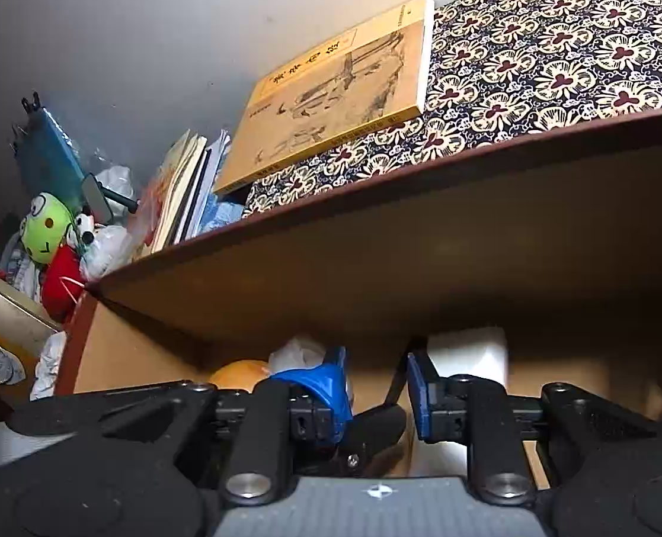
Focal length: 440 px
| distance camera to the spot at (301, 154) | 15.2 in. |
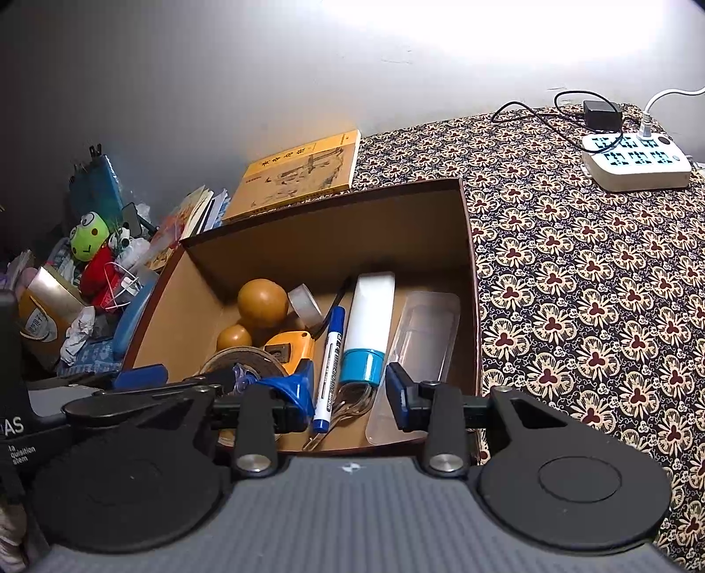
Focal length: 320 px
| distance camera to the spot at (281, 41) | 17.7 in. |
